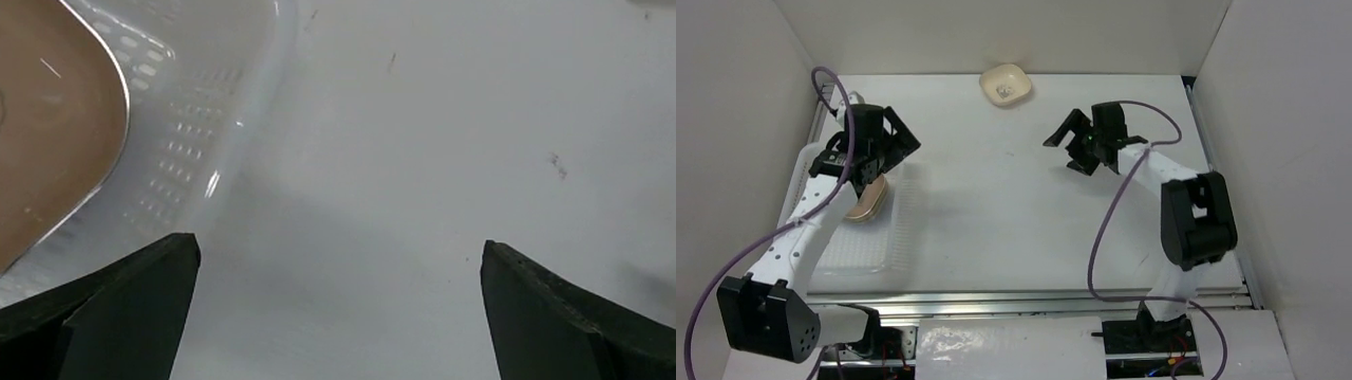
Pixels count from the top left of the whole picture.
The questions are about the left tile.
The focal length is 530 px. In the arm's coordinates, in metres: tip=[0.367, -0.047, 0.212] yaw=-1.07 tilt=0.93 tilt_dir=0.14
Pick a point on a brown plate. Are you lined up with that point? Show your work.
Brown plate: at (7, 133)
Spot straight below the gripper: (211, 206)
Offset right in the image ≈ -0.098 m
Offset up in the image ≈ 0.037 m
Image right, in the arm's axes = (cos(yaw), sin(yaw)) = (cos(-1.07), sin(-1.07)) = (0.480, -0.877)
Image up, in the arm's axes = (-sin(yaw), cos(yaw)) = (0.877, 0.480)
Move = offset right * image right + offset up * image up = -0.098 * (0.480, -0.877) + 0.037 * (0.877, 0.480) = (-0.015, 0.104) m
Target = tip + move = (0.367, -0.047) + (-0.015, 0.104) = (0.352, 0.057) m
Distance to move = sqrt((-0.015)^2 + 0.104^2) = 0.105 m
Lined up (within 0.02 m)? 0.105 >= 0.02, so no
